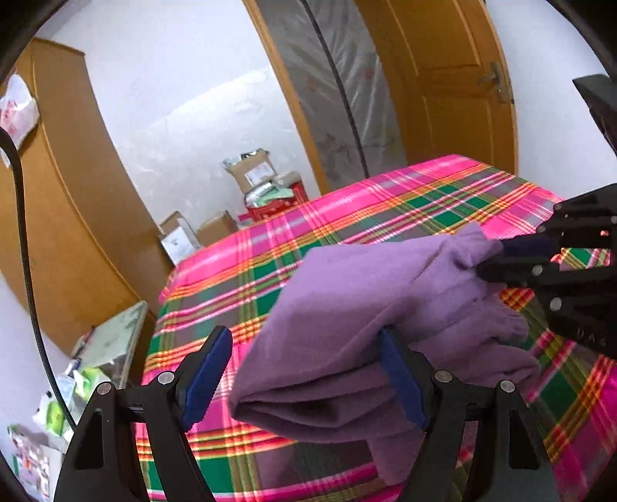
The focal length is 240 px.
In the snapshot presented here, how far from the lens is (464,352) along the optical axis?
103 millimetres

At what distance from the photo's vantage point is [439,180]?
1.365ft

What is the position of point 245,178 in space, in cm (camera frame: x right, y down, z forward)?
(-30.6, -42.3, 108.7)

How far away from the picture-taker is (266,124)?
3.576ft

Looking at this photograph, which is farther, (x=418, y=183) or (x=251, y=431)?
(x=418, y=183)

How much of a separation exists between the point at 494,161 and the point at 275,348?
49.95 inches

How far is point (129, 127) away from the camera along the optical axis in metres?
0.843

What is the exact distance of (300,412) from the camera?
12.5cm

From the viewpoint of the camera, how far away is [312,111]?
133.5 cm

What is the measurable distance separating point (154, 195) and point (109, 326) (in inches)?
29.92

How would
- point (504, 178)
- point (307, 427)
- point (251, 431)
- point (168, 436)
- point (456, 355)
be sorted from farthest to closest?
1. point (504, 178)
2. point (251, 431)
3. point (307, 427)
4. point (456, 355)
5. point (168, 436)

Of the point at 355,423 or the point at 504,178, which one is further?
the point at 504,178

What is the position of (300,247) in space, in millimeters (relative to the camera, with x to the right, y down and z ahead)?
(-11, -29, 377)

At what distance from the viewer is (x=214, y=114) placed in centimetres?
97.9

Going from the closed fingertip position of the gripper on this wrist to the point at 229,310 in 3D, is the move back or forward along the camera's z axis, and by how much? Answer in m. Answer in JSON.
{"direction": "forward", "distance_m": 0.184}

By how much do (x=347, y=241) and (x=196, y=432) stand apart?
317 millimetres

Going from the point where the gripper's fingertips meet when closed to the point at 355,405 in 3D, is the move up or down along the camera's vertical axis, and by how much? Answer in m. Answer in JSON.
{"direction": "down", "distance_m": 0.046}

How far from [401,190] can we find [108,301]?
3.530ft

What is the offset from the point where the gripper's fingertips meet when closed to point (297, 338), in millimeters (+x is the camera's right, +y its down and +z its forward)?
(-7, 14, 23)

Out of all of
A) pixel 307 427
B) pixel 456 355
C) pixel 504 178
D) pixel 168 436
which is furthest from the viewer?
pixel 504 178

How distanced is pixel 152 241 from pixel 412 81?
1.803 m

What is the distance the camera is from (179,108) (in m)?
0.899

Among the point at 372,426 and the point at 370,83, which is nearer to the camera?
the point at 372,426

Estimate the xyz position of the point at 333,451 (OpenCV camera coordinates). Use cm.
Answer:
(2.0, 14.4, 14.3)

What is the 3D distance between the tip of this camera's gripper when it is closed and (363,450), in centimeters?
11.3

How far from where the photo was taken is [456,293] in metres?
0.128

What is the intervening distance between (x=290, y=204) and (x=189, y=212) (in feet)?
1.956
